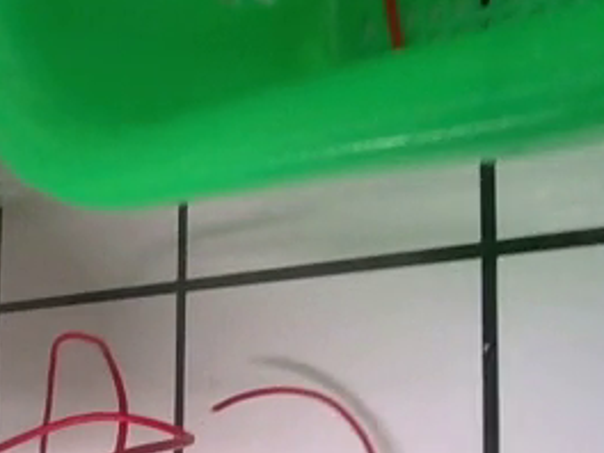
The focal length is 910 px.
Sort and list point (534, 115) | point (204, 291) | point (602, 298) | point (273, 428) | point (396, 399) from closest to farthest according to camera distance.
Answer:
point (534, 115)
point (602, 298)
point (396, 399)
point (273, 428)
point (204, 291)

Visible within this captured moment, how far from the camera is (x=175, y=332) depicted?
27.4 cm

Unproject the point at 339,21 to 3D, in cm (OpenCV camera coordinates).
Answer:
(0.9, -5.3, 24.9)

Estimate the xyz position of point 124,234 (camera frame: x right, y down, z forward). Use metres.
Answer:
(-0.058, 0.003, 0.295)

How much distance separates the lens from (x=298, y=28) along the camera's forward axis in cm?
24.8

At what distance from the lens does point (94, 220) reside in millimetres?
306

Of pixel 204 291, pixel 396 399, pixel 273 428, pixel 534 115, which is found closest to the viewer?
pixel 534 115

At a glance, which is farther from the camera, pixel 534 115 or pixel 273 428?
pixel 273 428

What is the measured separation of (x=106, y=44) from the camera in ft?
0.662

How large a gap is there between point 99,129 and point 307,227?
0.316 ft

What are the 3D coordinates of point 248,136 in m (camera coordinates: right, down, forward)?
(-0.008, -0.013, 0.137)

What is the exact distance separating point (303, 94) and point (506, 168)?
9.8 cm

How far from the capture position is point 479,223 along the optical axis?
220mm

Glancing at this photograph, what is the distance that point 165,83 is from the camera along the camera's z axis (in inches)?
8.17

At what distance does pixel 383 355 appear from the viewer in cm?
22.9

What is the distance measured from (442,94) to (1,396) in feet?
0.838

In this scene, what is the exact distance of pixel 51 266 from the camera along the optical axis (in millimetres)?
316

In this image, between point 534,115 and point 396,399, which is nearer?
point 534,115

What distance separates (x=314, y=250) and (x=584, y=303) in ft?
0.243

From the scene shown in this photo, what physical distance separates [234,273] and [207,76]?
6.5cm

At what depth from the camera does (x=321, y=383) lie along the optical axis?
238 millimetres

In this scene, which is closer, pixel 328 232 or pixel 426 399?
pixel 426 399

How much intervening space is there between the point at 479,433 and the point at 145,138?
108mm
